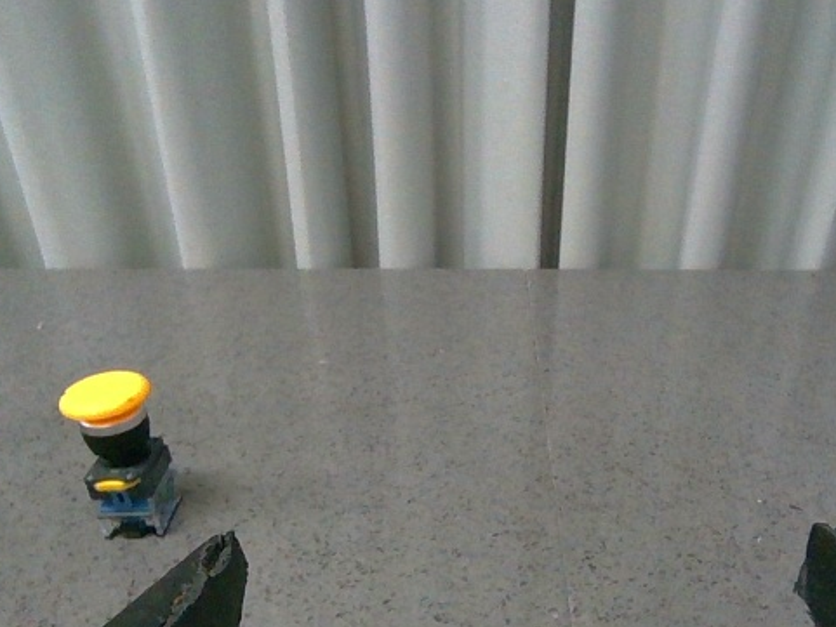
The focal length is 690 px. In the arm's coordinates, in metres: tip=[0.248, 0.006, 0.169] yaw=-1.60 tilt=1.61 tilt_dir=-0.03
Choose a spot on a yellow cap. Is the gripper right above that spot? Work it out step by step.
Yellow cap: pixel (108, 396)
Going straight down, the gripper lands: below the image
Gap right in the image ≈ -0.167 m
Gap up in the image ≈ 0.201 m
Image right, in the arm's axes = (cos(yaw), sin(yaw)) = (cos(-1.60), sin(-1.60)) = (-0.029, -1.000)
Image up, in the arm's axes = (-sin(yaw), cos(yaw)) = (1.000, -0.029)
Move = gap right · image right + gap up · image up = -0.167 · (-0.029, -1.000) + 0.201 · (1.000, -0.029) = (0.206, 0.161) m
Goal = tip + move = (0.248, 0.006) + (0.206, 0.161) = (0.454, 0.167) m
Length of the move = √(0.206² + 0.161²) = 0.261 m
Lined up (within 0.02 m)? 0.261 ≥ 0.02, so no
